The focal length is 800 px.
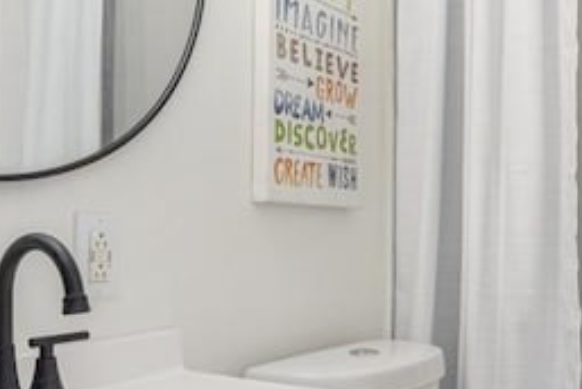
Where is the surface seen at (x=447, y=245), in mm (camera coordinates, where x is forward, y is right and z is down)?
(1814, 360, 117)

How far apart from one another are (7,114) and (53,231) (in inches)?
6.5

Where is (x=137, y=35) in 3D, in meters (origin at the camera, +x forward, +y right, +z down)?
(1.24, -0.22, -0.24)

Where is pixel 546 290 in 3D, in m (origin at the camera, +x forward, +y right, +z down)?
(1.64, 0.54, 0.20)

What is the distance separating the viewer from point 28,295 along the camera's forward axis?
1105 millimetres

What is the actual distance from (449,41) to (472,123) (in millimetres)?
222

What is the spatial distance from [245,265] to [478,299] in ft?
1.77

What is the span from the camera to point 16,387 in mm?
1012

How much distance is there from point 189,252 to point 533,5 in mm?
879

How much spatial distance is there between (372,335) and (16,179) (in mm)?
973

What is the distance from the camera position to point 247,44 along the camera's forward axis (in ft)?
4.79

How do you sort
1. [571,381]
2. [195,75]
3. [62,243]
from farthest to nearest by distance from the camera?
1. [571,381]
2. [195,75]
3. [62,243]

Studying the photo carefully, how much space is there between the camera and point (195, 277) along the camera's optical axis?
4.42 feet

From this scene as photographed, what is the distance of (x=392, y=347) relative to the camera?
163 centimetres

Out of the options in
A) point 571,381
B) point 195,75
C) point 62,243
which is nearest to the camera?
point 62,243

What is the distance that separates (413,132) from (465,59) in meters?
0.20

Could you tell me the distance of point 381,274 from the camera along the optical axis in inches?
73.1

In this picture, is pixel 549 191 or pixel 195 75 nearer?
pixel 195 75

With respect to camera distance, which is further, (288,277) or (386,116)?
(386,116)

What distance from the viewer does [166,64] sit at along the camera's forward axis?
4.21ft

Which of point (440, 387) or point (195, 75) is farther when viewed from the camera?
point (440, 387)

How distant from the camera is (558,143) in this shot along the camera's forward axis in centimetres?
164

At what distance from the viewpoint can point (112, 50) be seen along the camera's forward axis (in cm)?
120
